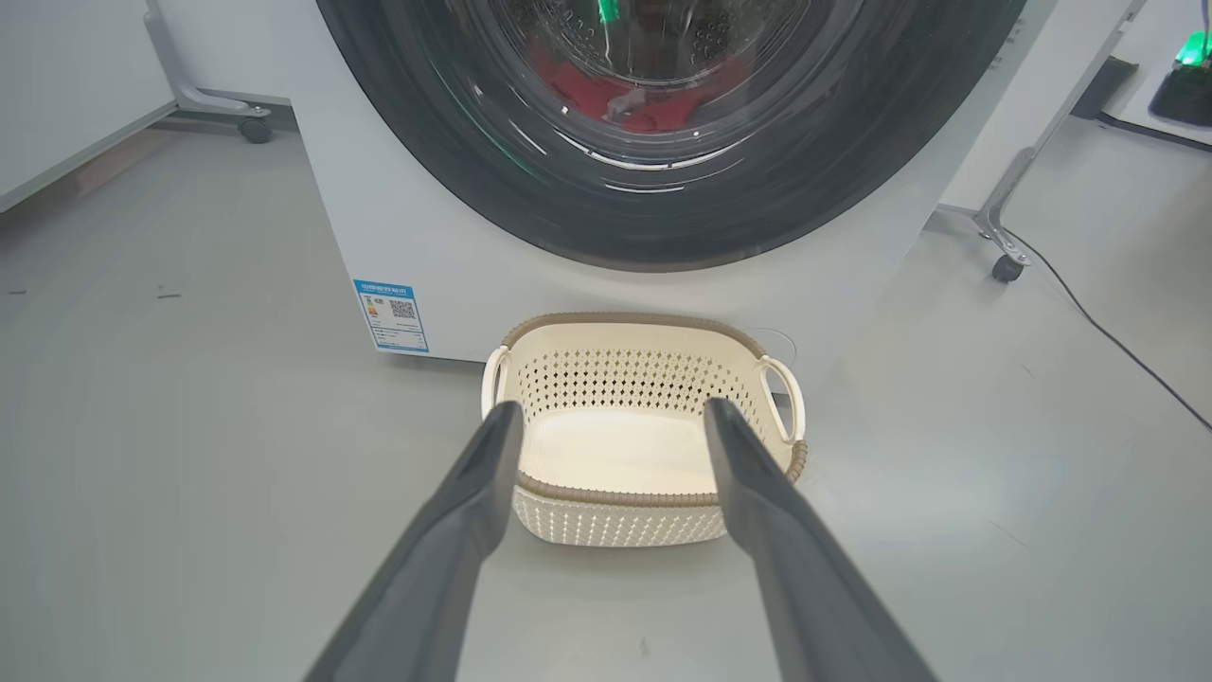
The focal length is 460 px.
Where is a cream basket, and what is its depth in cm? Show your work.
Pixel: (625, 327)
Endpoints: (643, 314), (643, 547)
Apparent span = 547 - 314 = 233 px
Physical span ~ 20.2 cm
Depth = focal length * physical span / apparent span = 460 * 20.2 / 233 = 39.9 cm
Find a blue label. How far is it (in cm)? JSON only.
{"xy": [392, 316], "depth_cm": 46.3}
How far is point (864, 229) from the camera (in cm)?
35.2
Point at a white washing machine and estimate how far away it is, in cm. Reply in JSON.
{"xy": [455, 274], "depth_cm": 41.4}
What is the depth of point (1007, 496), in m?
0.53
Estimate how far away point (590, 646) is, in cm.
36.8
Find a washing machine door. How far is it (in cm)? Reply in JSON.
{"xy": [663, 233], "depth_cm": 35.1}
